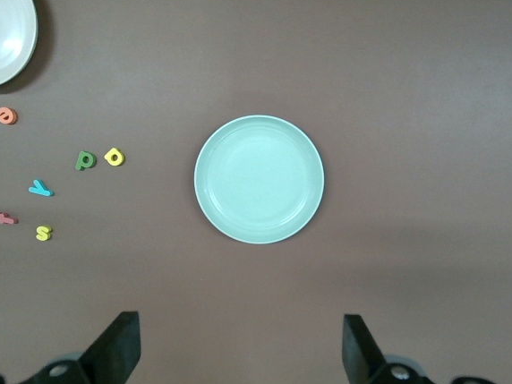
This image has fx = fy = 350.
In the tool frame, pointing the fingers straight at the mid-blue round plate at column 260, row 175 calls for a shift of 0.3 cm right and 4.6 cm up.
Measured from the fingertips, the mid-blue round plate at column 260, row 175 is 39.8 cm away.
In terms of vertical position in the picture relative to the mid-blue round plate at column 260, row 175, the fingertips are further down.
